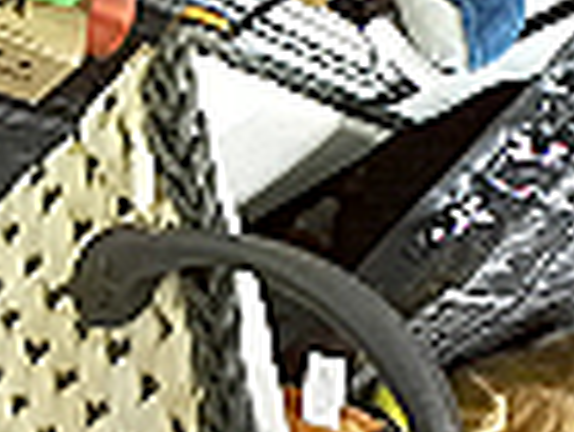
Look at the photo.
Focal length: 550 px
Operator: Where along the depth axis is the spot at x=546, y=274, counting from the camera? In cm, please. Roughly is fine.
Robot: Roughly 30 centimetres.
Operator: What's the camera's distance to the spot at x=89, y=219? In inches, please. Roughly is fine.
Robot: The spot at x=89, y=219 sits about 7 inches away.
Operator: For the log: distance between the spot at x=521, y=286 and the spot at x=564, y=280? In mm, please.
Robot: Best guess: 39 millimetres.
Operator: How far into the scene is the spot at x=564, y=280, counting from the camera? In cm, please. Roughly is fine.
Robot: 31 centimetres from the camera.
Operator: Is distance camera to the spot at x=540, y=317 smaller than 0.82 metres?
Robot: Yes.
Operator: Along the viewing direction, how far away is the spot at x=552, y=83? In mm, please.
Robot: I'd say 234 millimetres.
